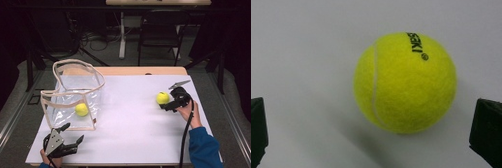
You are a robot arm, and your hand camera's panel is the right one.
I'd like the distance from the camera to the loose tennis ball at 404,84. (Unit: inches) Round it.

about 4 in

